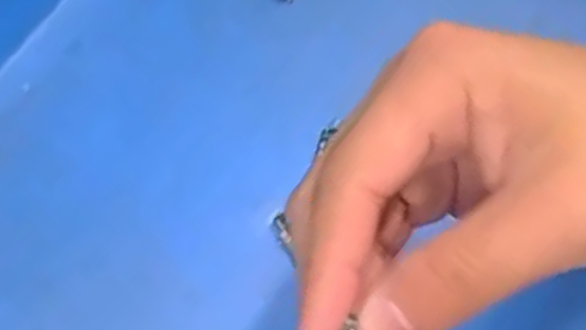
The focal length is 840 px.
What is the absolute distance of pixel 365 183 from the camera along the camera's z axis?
0.21m

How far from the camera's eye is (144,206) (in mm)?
357

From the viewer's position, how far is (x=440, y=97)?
213mm

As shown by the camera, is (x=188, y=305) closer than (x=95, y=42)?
Yes

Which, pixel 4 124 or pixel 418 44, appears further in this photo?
pixel 4 124

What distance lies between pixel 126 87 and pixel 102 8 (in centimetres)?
4.6

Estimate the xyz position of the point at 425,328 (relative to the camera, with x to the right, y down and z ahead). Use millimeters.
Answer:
(33, 41, 211)

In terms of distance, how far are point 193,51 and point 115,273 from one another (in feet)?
0.35

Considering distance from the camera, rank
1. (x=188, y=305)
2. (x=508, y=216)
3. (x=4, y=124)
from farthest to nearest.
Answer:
(x=4, y=124) > (x=188, y=305) > (x=508, y=216)

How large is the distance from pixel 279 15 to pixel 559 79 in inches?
8.00

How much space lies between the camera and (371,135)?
0.699 ft

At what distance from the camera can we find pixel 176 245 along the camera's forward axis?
0.35 meters

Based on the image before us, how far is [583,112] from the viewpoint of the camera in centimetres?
21.1

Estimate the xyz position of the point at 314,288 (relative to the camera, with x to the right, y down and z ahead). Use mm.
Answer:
(5, 31, 211)

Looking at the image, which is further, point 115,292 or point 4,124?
point 4,124

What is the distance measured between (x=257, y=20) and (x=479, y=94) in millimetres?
201

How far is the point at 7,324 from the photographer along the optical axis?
0.34 m

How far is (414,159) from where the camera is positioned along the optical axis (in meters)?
0.21

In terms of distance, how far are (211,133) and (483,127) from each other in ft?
0.57

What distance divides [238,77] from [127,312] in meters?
0.11

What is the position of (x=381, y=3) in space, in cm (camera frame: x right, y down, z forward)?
(4.3, -7.9, 41.3)

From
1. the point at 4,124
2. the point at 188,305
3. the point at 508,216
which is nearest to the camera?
the point at 508,216

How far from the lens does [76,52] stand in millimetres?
387
